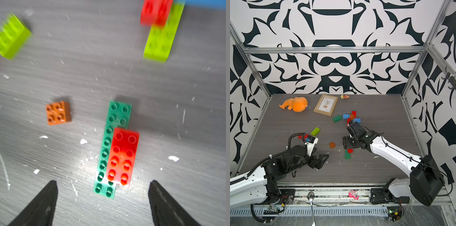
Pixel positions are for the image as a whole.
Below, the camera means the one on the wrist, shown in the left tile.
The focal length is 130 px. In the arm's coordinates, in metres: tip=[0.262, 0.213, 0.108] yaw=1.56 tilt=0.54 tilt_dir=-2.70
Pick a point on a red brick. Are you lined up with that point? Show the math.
Red brick: pixel (123, 154)
Where the gripper would land: (119, 158)
Error right in the picture ≈ 0.006 m
Error up in the picture ≈ 0.005 m
Picture right, in the arm's axes = (cos(yaw), sin(yaw)) = (cos(1.56), sin(1.56)) = (0.011, 1.000)
Picture up, in the arm's axes = (-sin(yaw), cos(yaw)) = (-1.000, 0.011)
Move = error right * picture right + error up * picture up = 0.006 * (0.011, 1.000) + 0.005 * (-1.000, 0.011) = (-0.005, 0.006) m
Target = tip + move = (0.262, 0.213) + (-0.005, 0.006) = (0.257, 0.219) m
Distance to move = sqrt((-0.005)^2 + 0.006^2) = 0.008 m
Lined up (within 0.02 m)? 0.008 < 0.02, so yes
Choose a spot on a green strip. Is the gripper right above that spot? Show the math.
Green strip: pixel (117, 115)
Where the gripper would land: (119, 158)
Error right in the picture ≈ -0.007 m
Error up in the picture ≈ 0.051 m
Picture right, in the arm's axes = (cos(yaw), sin(yaw)) = (cos(1.56), sin(1.56)) = (0.011, 1.000)
Picture up, in the arm's axes = (-sin(yaw), cos(yaw)) = (-1.000, 0.011)
Move = error right * picture right + error up * picture up = -0.007 * (0.011, 1.000) + 0.051 * (-1.000, 0.011) = (-0.051, -0.006) m
Target = tip + move = (0.262, 0.213) + (-0.051, -0.006) = (0.211, 0.207) m
Distance to move = sqrt((-0.051)^2 + (-0.006)^2) = 0.051 m
Lined up (within 0.02 m)? 0.051 >= 0.02, so no
